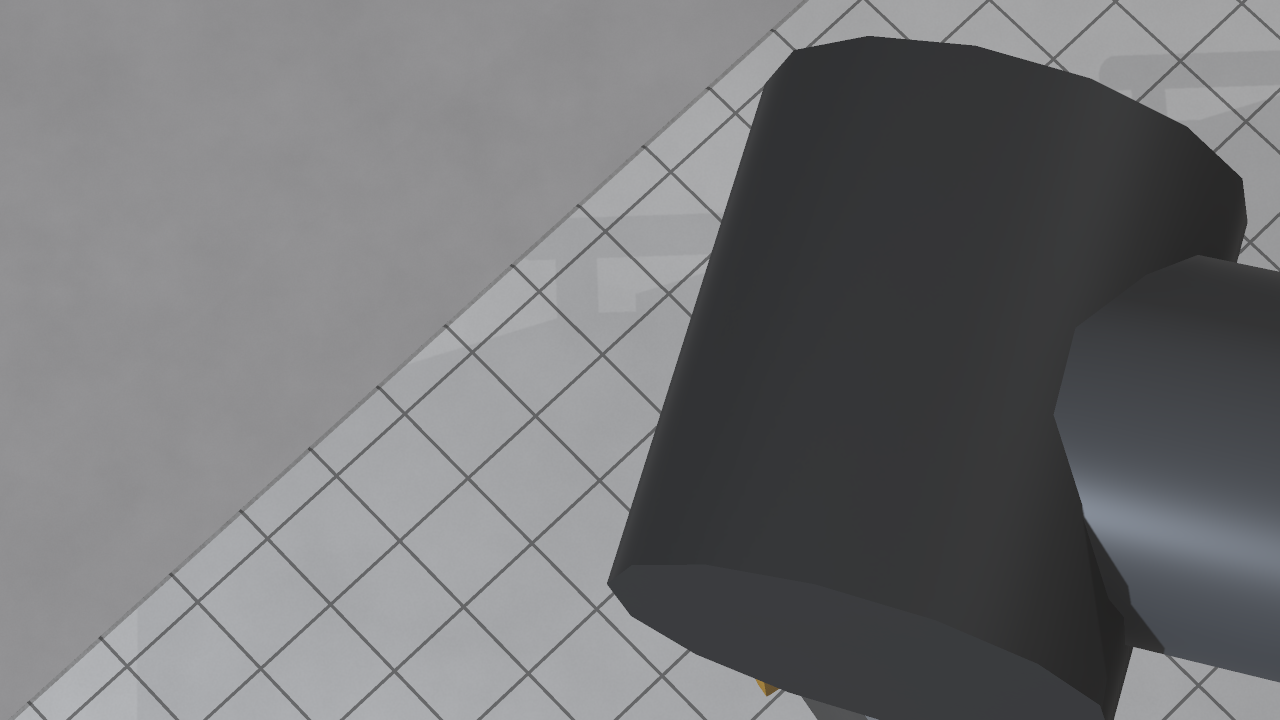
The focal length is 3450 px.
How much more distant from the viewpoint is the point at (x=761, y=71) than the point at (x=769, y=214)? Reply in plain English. 61.5 cm, approximately.
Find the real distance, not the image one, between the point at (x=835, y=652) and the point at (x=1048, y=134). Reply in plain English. The distance is about 9.2 cm.
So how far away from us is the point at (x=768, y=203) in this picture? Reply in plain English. Roughly 56.7 cm from the viewpoint.
